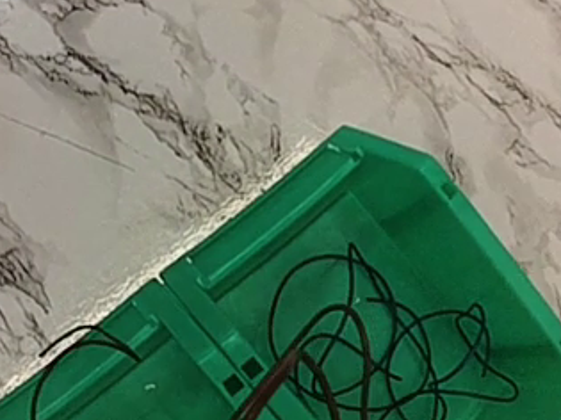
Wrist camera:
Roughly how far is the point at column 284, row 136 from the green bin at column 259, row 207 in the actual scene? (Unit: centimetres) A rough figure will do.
Just about 6 centimetres.
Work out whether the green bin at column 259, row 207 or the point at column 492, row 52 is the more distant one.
That's the point at column 492, row 52.
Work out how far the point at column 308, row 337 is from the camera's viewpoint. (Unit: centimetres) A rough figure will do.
31 centimetres.
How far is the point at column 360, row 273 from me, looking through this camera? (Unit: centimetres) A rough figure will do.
About 32 centimetres from the camera.
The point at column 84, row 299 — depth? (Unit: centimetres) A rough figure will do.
About 30 centimetres.
